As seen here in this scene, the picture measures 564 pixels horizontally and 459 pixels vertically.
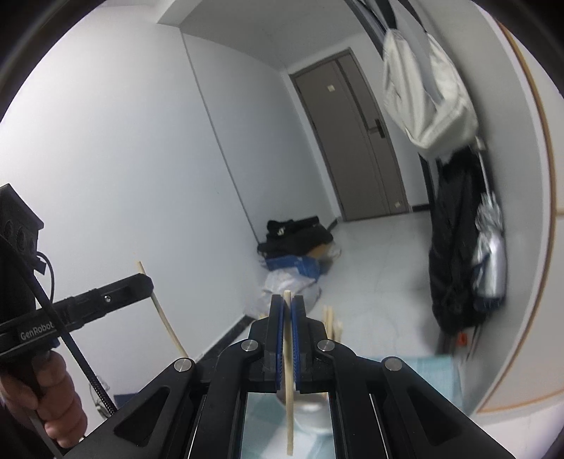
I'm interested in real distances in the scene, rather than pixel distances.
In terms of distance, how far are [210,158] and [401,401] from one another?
4.835 feet

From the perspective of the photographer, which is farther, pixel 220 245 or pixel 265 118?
pixel 265 118

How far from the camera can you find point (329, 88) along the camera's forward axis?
6.576ft

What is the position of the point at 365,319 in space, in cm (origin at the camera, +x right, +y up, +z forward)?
(41.0, -39.6, 106.1)

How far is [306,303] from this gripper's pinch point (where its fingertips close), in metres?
1.216

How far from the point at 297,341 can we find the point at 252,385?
0.027 metres

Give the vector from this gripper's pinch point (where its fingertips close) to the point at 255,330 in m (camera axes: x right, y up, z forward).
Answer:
(-0.016, -0.002, -0.036)

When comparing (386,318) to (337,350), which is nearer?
(337,350)

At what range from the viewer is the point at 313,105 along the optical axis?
87.31 inches

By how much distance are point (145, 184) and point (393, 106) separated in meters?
1.116

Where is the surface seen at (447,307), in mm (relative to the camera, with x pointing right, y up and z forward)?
(370, -145, 389)

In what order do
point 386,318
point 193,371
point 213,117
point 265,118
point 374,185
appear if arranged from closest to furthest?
point 193,371, point 386,318, point 213,117, point 265,118, point 374,185

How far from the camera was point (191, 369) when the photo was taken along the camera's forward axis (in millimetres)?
60

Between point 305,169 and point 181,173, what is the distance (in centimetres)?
146.5

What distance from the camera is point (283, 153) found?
196.9cm

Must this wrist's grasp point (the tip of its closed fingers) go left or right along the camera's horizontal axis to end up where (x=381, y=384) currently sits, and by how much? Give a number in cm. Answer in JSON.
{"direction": "right", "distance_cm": 3.3}

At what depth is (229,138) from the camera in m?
1.419

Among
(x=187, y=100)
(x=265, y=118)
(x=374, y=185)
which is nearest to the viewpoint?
(x=187, y=100)

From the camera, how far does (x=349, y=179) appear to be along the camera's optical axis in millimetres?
2463

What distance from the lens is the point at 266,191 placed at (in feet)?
5.593

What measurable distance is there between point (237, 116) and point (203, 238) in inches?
40.95

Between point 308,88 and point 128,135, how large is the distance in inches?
84.19

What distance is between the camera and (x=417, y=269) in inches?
49.26

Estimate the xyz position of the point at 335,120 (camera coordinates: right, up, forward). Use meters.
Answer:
(0.545, 1.441, 2.189)

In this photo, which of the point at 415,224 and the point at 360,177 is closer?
the point at 415,224

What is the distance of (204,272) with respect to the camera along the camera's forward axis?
3.882ft

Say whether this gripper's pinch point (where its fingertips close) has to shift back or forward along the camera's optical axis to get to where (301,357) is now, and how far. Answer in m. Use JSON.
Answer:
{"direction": "back", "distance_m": 0.054}
